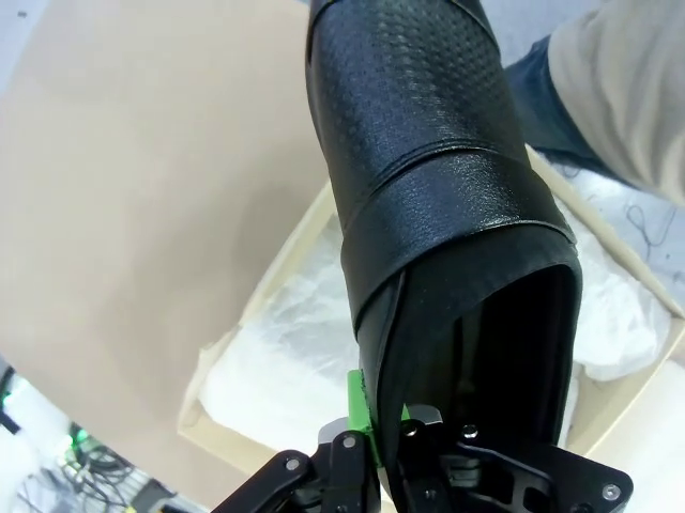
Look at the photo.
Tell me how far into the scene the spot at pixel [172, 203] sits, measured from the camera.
That's 0.348 metres.
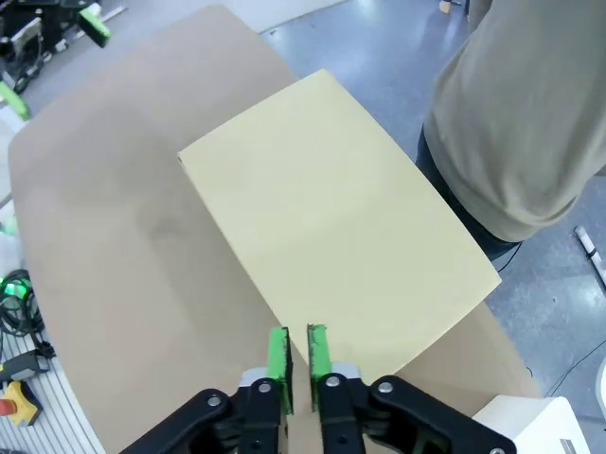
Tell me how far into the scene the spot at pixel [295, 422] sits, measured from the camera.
That's 0.407 metres.
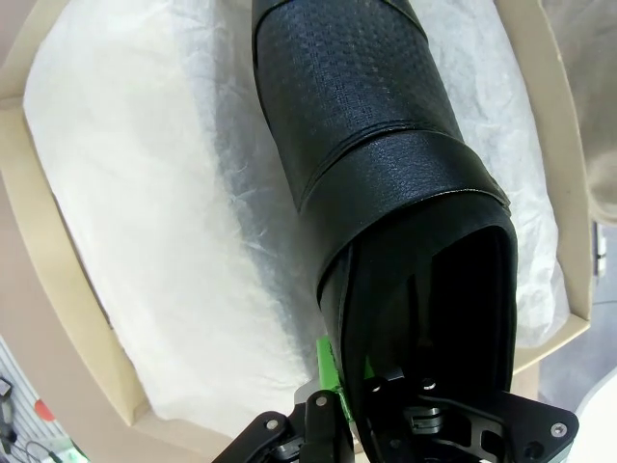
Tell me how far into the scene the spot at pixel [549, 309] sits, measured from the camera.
That's 0.189 metres.
